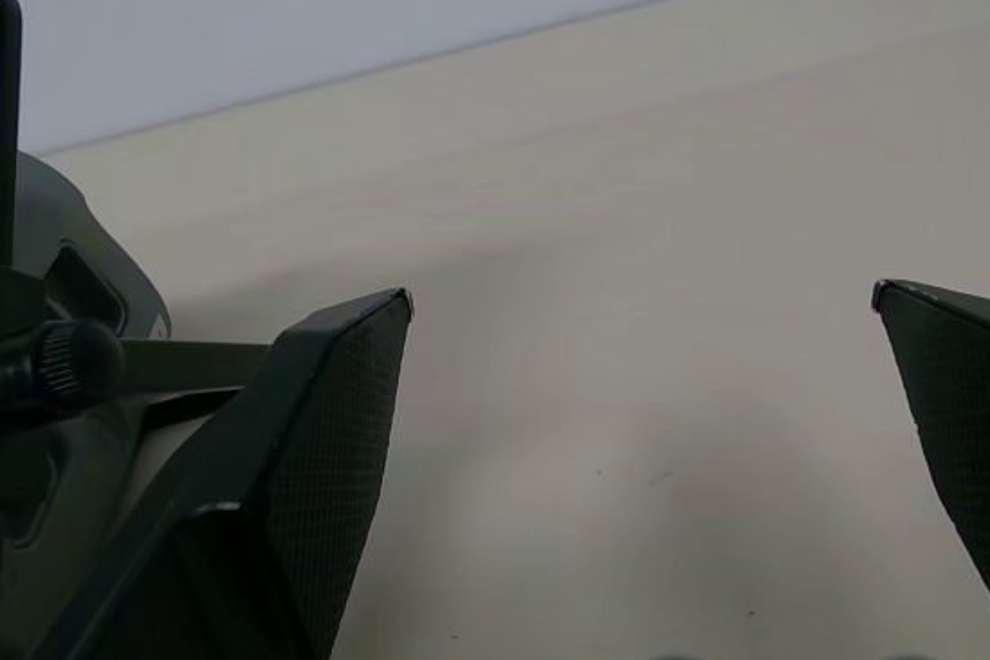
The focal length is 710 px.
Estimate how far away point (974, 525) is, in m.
0.080
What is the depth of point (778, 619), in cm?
12.7
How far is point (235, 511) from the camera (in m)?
0.057
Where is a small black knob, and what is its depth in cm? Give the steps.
Pixel: (82, 354)
Endpoints: (80, 320), (80, 410)
Span in pixels = 410 - 320 = 90 px
Real span ≈ 1.4 cm
Distance = focal length · real span / span in pixels = 710 · 1.4 / 90 = 11.0 cm
